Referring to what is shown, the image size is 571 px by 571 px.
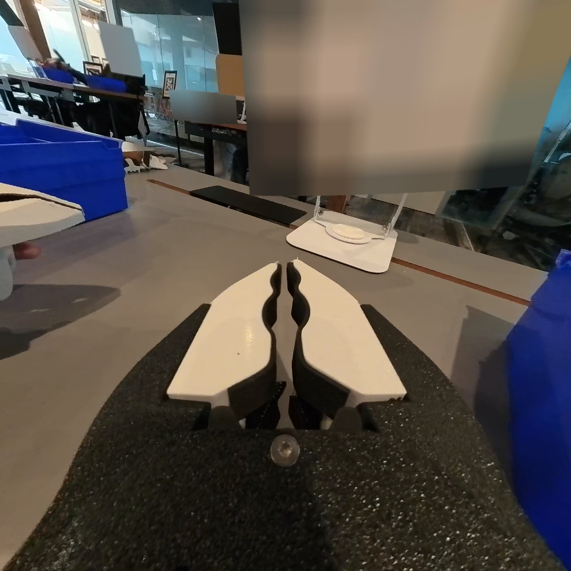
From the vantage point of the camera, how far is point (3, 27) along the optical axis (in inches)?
142.85

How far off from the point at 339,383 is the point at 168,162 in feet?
2.676

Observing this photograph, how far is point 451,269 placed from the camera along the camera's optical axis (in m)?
0.394

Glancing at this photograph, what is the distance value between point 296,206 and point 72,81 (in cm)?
392.7

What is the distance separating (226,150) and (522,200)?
3129 millimetres

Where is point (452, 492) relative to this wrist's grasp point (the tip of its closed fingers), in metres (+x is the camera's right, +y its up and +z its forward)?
(0.030, -0.048, -0.099)

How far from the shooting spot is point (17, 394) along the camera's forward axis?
153 millimetres

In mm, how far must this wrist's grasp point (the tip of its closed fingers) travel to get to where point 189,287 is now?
161

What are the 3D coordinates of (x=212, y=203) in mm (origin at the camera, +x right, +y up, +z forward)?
(-151, 170, 496)

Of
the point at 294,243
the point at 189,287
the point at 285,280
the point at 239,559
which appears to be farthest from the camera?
the point at 294,243

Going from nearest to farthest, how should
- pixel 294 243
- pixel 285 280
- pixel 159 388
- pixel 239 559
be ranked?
pixel 239 559
pixel 159 388
pixel 285 280
pixel 294 243

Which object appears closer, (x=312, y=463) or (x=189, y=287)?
(x=312, y=463)

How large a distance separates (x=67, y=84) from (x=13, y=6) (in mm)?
2959

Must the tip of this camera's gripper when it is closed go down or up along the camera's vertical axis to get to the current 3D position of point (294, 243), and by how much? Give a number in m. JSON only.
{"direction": "up", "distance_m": 0.055}

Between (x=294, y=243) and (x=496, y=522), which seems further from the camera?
(x=294, y=243)

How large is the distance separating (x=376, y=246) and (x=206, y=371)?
1.322ft

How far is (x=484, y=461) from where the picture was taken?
50mm

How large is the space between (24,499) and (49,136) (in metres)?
0.513

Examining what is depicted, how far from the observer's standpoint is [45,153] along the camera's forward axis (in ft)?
0.906

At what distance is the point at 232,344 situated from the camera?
0.251 feet

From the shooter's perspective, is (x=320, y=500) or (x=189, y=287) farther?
(x=189, y=287)

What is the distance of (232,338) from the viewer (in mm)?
78

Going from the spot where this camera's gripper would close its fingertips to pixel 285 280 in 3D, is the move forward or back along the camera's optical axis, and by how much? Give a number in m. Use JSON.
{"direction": "forward", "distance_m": 0.156}

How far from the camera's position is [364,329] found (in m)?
0.082

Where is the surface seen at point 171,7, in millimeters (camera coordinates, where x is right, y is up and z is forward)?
(-1757, 4280, 3690)

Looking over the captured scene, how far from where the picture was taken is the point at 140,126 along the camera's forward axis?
111.00 inches

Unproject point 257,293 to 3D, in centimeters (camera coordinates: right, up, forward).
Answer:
(-1.2, -0.4, 9.9)
